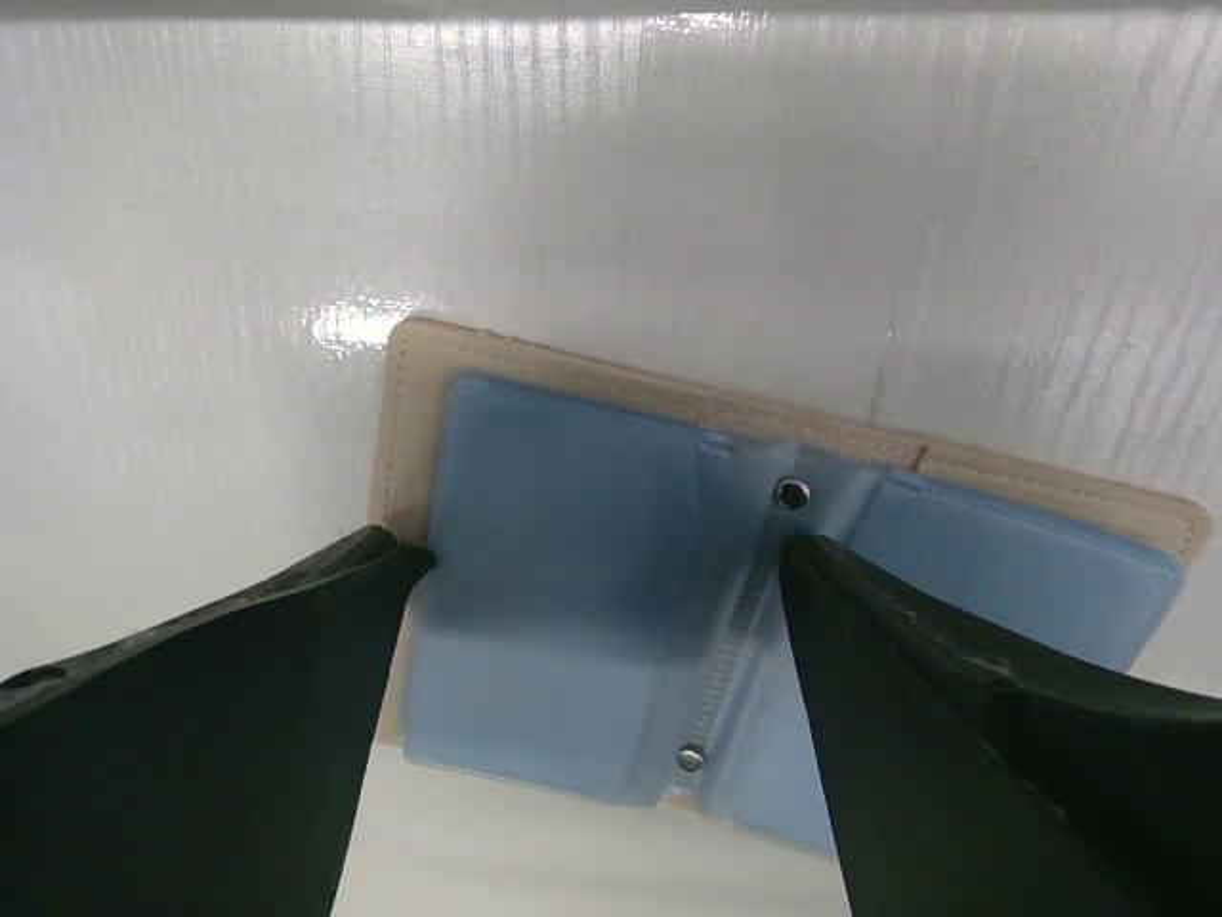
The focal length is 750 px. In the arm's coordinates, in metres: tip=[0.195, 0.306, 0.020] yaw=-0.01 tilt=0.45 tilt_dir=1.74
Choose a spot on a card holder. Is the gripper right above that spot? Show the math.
Card holder: pixel (596, 619)
Where the gripper would land: (593, 546)
Offset right in the picture ≈ 0.001 m
Offset up in the picture ≈ -0.017 m
Picture right, in the arm's axes = (cos(yaw), sin(yaw)) = (cos(-0.01), sin(-0.01)) = (1.000, -0.010)
Picture up, in the arm's axes = (-sin(yaw), cos(yaw)) = (0.010, 1.000)
Move = offset right × picture right + offset up × picture up = 0.001 × (1.000, -0.010) + (-0.017) × (0.010, 1.000) = (0.001, -0.017) m
Target = tip + move = (0.195, 0.306) + (0.001, -0.017) = (0.196, 0.289) m
Distance to move = √(0.001² + (-0.017)²) = 0.017 m
Lined up (within 0.02 m)? 0.017 < 0.02, so yes
